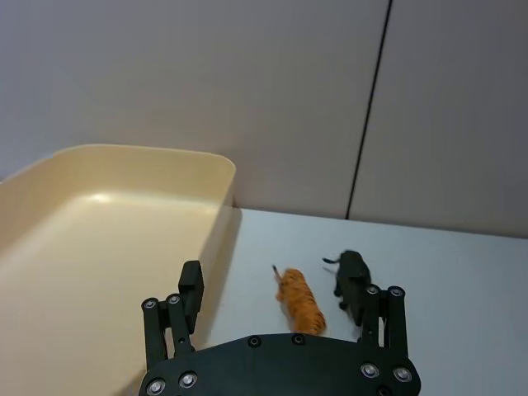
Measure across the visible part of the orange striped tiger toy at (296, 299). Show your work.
True span: about 2.4 cm
Edge pixels: (286, 305), (311, 292)
Span in the image = sqrt((311 - 286)^2 + (305 - 292)^2) = 28 px
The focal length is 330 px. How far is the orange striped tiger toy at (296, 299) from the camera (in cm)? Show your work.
Depth = focal length * true span / span in the image = 330 * 2.4 / 28 = 28.3 cm
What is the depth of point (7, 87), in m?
0.44
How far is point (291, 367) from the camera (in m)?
0.10
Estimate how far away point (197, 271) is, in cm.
16.5
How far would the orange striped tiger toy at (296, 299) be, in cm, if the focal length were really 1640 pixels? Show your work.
Depth = focal length * true span / span in the image = 1640 * 2.4 / 28 = 140.6 cm
